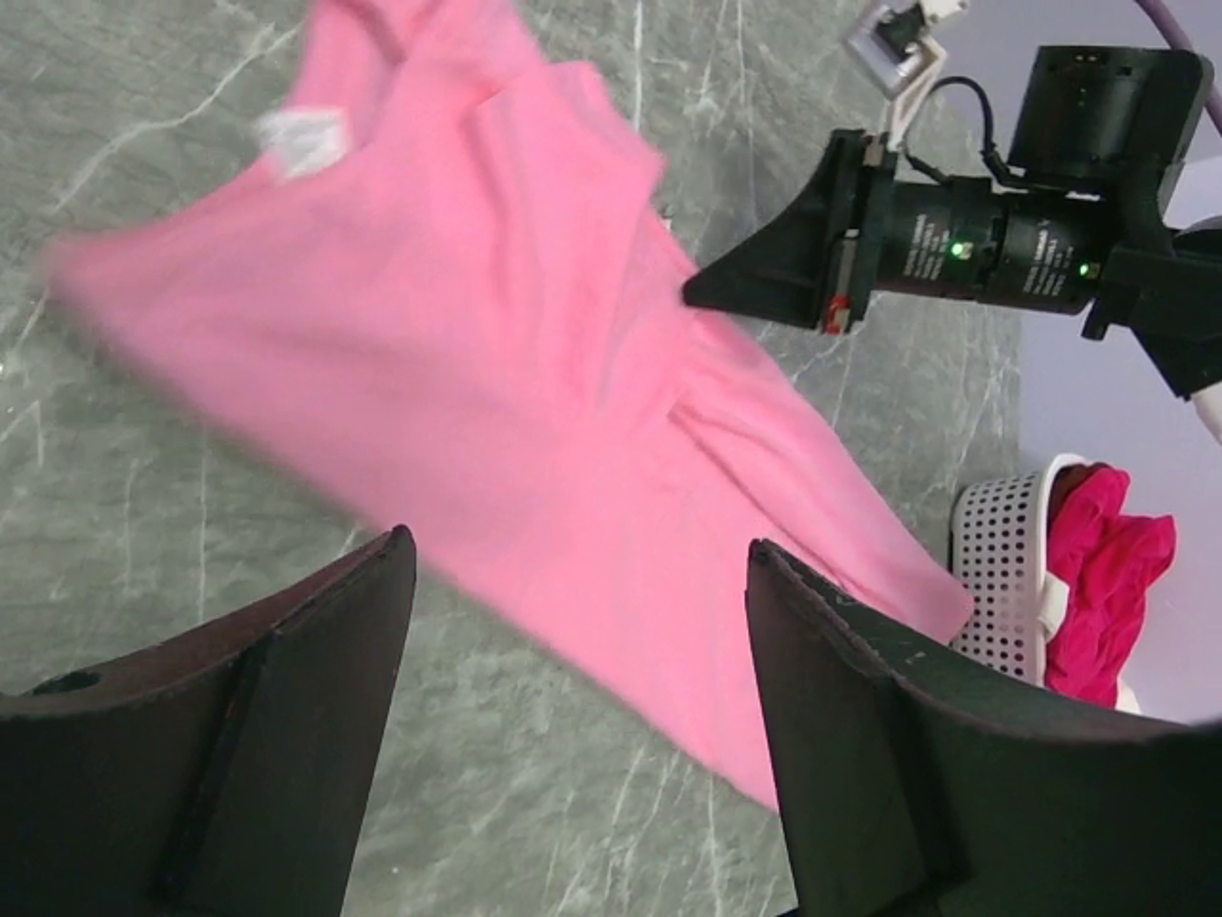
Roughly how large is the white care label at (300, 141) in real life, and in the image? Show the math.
Actual span: about 3.3 cm
Edges: (263, 148), (346, 134)
Span in the image = sqrt((346 - 263)^2 + (148 - 134)^2) = 84 px
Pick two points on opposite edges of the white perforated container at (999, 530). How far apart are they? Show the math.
Actual span: about 8.5 cm
Edges: (950, 550), (1044, 568)
Span in the image = sqrt((1044 - 950)^2 + (568 - 550)^2) = 96 px
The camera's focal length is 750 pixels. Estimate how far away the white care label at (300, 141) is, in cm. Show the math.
Distance = focal length * actual span / span in the image = 750 * 3.3 / 84 = 29.5 cm
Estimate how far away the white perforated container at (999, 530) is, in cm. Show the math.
Distance = focal length * actual span / span in the image = 750 * 8.5 / 96 = 66.4 cm
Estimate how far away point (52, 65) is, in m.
0.23
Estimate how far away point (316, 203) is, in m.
0.28
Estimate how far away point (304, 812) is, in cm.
9.8
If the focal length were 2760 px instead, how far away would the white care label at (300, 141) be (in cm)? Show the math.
Distance = focal length * actual span / span in the image = 2760 * 3.3 / 84 = 108.4 cm
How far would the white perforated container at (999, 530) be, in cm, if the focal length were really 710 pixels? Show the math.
Distance = focal length * actual span / span in the image = 710 * 8.5 / 96 = 62.9 cm
